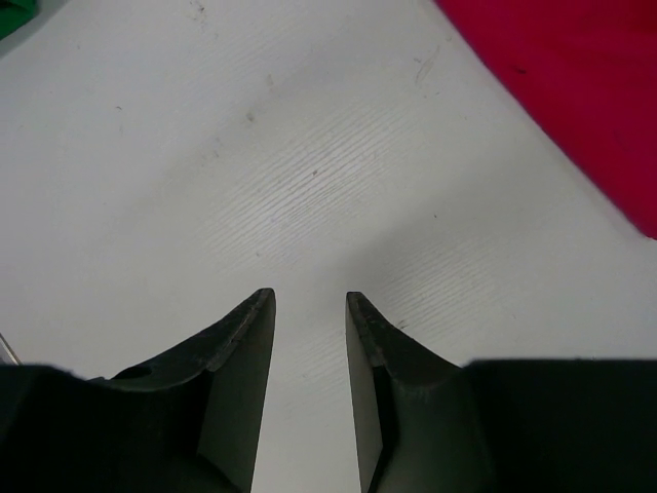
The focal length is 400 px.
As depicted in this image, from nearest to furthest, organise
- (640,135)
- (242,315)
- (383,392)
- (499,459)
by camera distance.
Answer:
(499,459) < (383,392) < (242,315) < (640,135)

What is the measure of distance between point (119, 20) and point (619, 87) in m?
0.357

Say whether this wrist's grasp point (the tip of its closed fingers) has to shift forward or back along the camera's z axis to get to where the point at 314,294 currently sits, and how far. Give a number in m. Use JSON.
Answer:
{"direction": "forward", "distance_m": 0.155}

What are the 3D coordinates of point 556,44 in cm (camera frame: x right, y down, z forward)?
(15.5, -13.8, 26.3)

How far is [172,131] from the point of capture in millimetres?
301

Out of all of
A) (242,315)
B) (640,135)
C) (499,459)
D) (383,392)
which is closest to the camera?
(499,459)

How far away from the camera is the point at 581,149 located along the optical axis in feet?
0.890

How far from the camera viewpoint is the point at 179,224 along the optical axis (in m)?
0.309

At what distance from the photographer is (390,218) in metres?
0.293

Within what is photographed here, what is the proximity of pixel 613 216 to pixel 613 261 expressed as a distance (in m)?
0.032

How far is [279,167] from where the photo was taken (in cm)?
29.7

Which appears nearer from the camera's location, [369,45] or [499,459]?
[499,459]

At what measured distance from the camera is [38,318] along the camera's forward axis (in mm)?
328

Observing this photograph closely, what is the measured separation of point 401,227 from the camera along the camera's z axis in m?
0.293

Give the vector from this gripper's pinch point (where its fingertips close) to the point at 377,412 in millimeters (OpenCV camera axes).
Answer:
(17, 16, -66)

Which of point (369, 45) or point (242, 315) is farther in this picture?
point (369, 45)

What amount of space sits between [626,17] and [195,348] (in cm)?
32.7

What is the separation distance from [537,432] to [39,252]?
382mm

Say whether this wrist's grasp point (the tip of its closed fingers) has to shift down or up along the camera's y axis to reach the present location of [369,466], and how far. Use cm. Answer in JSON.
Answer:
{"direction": "down", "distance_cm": 3.6}

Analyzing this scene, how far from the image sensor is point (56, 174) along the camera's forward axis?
313mm

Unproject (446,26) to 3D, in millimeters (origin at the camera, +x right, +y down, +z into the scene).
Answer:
(85, -157, 276)

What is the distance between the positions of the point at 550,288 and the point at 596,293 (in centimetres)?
3.3

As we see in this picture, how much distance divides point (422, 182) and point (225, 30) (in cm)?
18.1

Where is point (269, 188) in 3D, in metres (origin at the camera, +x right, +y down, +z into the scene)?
(-0.041, -0.048, 0.299)

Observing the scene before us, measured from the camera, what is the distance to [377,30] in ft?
0.919

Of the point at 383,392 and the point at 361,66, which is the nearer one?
the point at 383,392

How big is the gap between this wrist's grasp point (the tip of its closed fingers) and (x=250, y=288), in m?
0.168
